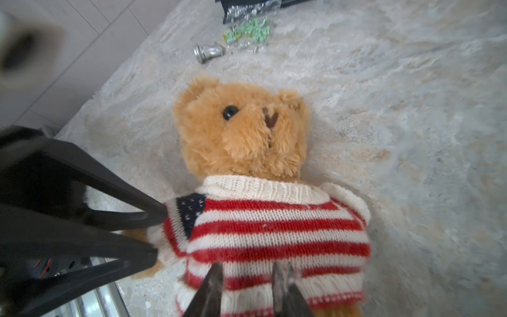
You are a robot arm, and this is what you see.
sideways and up-down TCP shift to the striped sweater near <273, 230>: 21mm right and 2mm up
in-plane offset from the tool axis to the teddy bear near <240, 131>: 1mm left and 51mm up
the striped sweater near <273, 230> offset from the jaw tips along pointing direction: 26mm
the teddy bear near <240, 131> ahead of fingertips along the tool axis: 71mm
